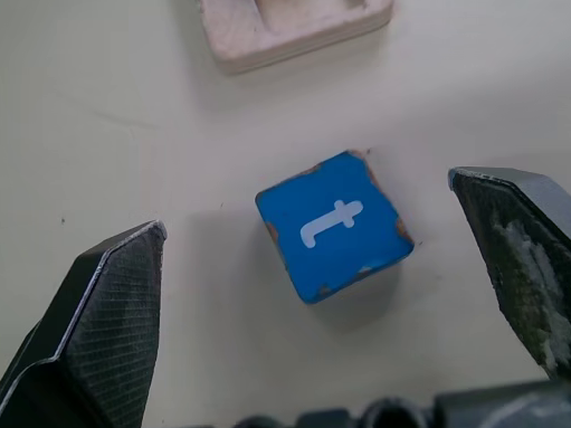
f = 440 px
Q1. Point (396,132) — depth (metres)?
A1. Roughly 0.128 metres

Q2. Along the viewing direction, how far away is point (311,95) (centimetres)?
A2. Roughly 13.5 centimetres

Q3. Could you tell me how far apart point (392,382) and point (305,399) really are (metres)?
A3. Roughly 0.021 metres

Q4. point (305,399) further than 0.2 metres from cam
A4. No

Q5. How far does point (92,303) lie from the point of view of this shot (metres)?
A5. Roughly 0.068 metres

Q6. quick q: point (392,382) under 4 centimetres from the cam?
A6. No

